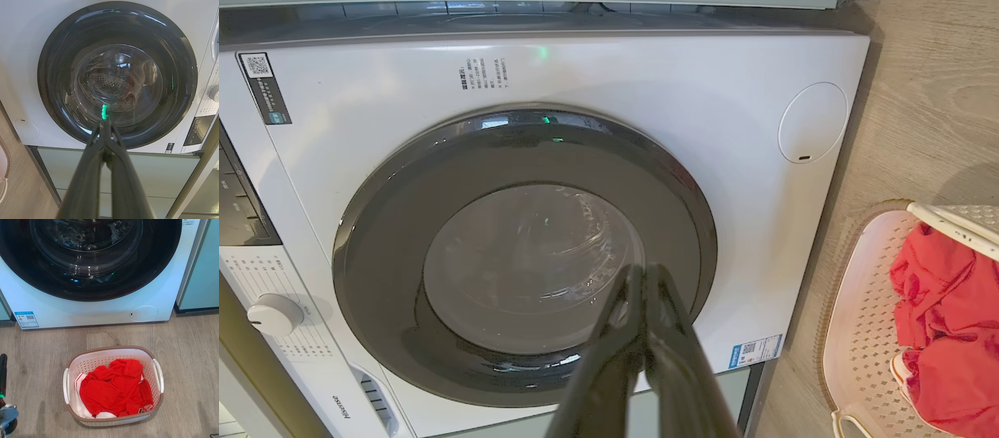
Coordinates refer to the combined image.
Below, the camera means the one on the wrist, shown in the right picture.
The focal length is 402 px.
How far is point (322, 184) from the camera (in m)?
0.426
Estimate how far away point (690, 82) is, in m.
0.476
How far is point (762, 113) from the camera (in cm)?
52.0
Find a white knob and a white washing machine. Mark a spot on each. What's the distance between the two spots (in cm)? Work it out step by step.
White knob: pixel (275, 315), depth ~ 46.6 cm
White washing machine: pixel (390, 112), depth ~ 41.1 cm
Gap in the image plane ~ 29.0 cm
Depth gap = 46.6 - 41.1 = 5.5 cm
Total distance = sqrt(gap in the image plane**2 + depth gap**2) = sqrt(29.0**2 + 5.5**2) = 29.5 cm
